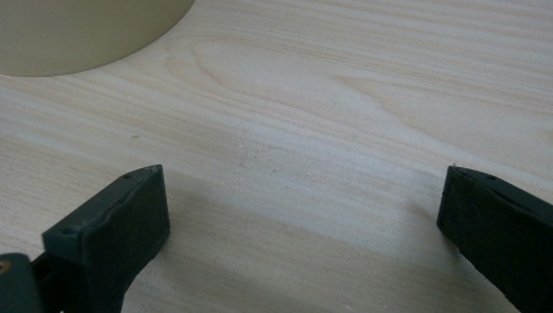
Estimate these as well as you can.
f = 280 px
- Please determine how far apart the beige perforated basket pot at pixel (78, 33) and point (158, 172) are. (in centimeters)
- 8.3 centimetres.
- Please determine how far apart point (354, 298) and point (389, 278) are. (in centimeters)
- 1.3 centimetres.
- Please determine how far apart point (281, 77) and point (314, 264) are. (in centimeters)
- 8.0 centimetres.
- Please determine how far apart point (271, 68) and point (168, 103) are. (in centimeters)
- 4.8 centimetres.
